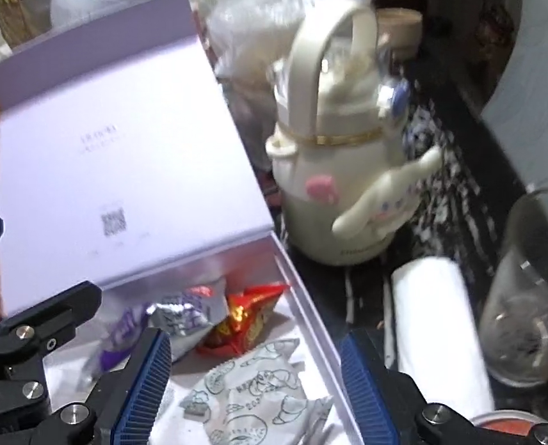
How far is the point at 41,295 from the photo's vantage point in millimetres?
256

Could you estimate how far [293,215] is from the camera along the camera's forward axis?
28.2 cm

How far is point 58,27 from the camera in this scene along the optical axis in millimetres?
411

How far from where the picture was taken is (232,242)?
27.4 cm

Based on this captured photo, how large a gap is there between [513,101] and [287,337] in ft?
2.24

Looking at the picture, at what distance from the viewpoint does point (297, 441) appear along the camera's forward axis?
18.2cm

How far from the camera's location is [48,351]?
4.81 inches

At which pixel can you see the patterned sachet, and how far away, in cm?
(258, 410), 19.3 cm

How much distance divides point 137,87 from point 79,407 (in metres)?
0.31

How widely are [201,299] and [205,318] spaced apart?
0.66 inches

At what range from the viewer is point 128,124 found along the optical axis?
31.2 centimetres

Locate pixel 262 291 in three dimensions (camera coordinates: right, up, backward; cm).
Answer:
(-0.8, -4.7, -26.4)

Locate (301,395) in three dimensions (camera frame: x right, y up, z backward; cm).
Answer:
(1.6, -9.2, -19.6)

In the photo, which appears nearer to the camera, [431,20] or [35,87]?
[35,87]

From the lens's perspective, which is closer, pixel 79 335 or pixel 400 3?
pixel 79 335

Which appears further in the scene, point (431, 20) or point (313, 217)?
point (431, 20)

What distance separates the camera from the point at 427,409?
70 millimetres

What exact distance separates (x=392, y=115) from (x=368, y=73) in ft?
0.10
